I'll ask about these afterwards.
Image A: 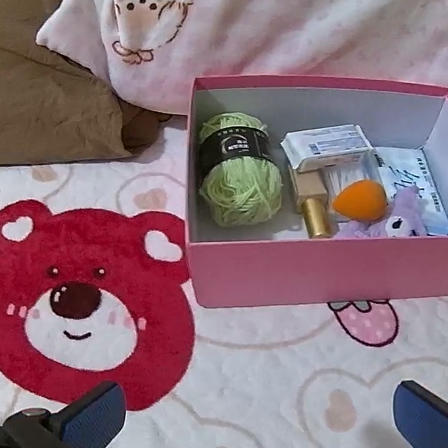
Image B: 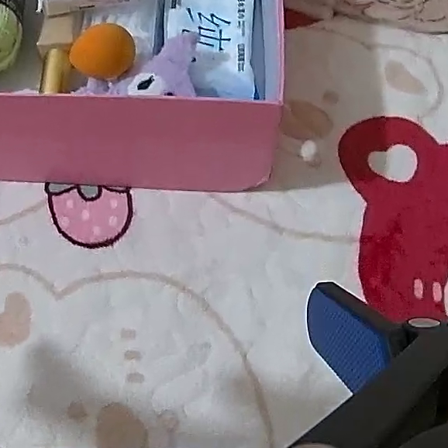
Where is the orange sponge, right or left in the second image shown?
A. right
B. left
B.
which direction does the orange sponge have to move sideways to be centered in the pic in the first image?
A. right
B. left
B.
